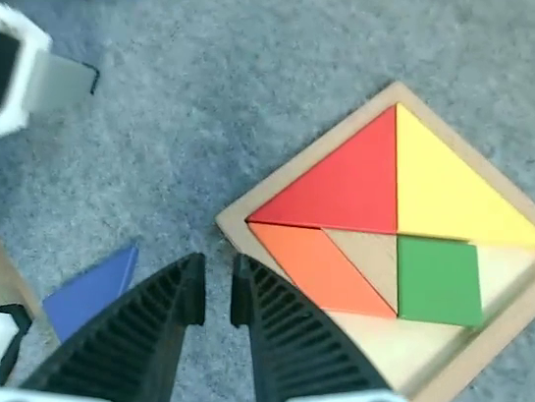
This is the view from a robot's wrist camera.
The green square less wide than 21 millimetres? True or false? False
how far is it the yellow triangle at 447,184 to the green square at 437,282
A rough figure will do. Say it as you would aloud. Forty-seven millimetres
